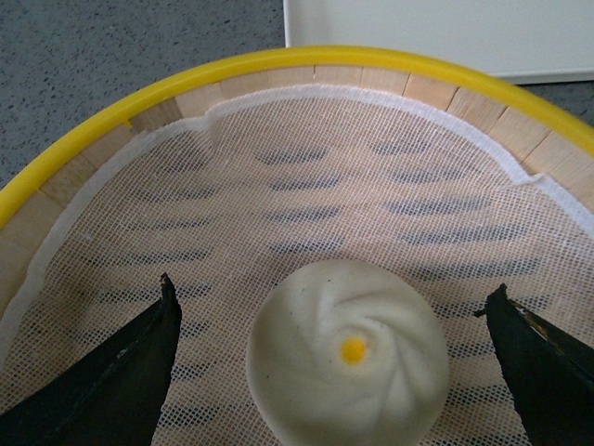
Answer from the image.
Question: Which way must you shift to be aligned with the yellow-rimmed steamer basket located at (251, 167): left or right? Tell me briefly.
Answer: Left, I think.

Question: How far ahead of your fingertips is the yellow-rimmed steamer basket located at (251, 167), counting only the way the gripper faces? Tell me briefly.
Answer: Estimated 6.4 cm.

Question: Is moving up or moving down in the wrist cam view what aims the gripper at the yellow-rimmed steamer basket located at (251, 167)? Tell me briefly.
Answer: Up, in the camera frame.

